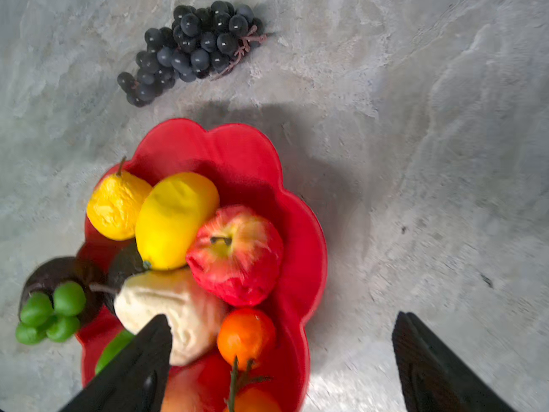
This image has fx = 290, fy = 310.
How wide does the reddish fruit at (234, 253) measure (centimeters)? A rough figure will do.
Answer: Around 7 centimeters
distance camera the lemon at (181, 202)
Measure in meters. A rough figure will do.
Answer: Around 0.23 meters
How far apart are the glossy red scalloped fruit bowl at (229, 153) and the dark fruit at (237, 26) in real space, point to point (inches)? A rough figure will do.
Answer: Around 4 inches
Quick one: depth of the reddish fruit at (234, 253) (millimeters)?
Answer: Around 195 millimeters
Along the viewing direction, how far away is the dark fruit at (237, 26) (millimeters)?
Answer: Around 268 millimeters
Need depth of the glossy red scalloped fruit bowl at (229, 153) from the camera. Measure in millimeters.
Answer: Around 255 millimeters
